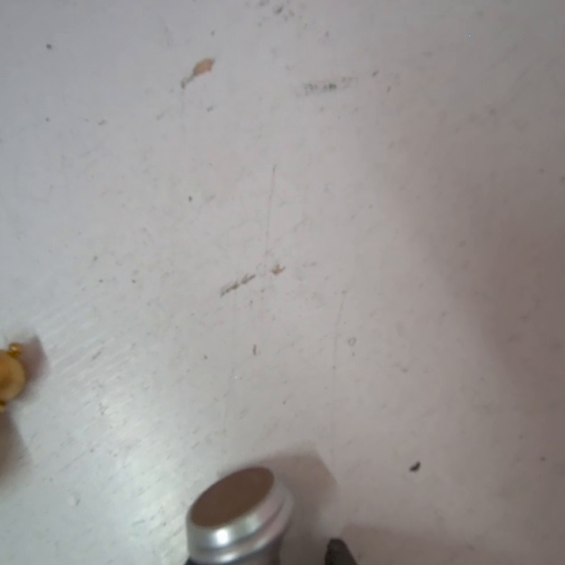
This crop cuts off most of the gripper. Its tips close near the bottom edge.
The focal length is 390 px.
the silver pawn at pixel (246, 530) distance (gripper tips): 21 mm
